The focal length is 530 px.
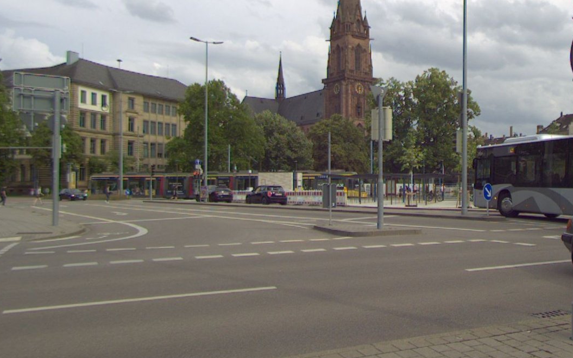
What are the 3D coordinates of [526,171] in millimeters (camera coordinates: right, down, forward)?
(9472, -278, 20027)

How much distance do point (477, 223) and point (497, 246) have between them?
531cm

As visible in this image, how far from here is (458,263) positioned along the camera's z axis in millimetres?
8402

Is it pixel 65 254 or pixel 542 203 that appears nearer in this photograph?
pixel 65 254

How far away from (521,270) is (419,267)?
1.57 meters

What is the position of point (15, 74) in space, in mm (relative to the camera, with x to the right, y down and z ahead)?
(-9305, -3523, 20427)

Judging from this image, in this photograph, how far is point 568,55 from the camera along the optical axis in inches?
171

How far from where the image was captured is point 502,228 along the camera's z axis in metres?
13.6

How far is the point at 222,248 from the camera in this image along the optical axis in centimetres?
1077

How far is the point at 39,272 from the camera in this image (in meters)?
8.41

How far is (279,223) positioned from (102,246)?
24.0ft

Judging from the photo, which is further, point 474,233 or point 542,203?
point 542,203

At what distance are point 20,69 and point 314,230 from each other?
12.4m

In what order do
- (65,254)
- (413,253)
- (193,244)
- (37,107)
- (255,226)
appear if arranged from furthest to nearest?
1. (37,107)
2. (255,226)
3. (193,244)
4. (65,254)
5. (413,253)

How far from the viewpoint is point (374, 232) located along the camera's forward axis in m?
13.1

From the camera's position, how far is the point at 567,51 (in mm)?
4329

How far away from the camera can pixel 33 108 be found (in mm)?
20587

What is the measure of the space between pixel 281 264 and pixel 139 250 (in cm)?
327

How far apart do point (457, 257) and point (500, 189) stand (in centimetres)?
1296

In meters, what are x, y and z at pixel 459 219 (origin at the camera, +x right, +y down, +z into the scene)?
(5.71, 1.30, 17.06)

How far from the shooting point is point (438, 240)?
450 inches

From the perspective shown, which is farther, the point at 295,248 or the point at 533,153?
the point at 533,153

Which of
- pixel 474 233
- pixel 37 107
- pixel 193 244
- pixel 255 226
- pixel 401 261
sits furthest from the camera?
pixel 37 107
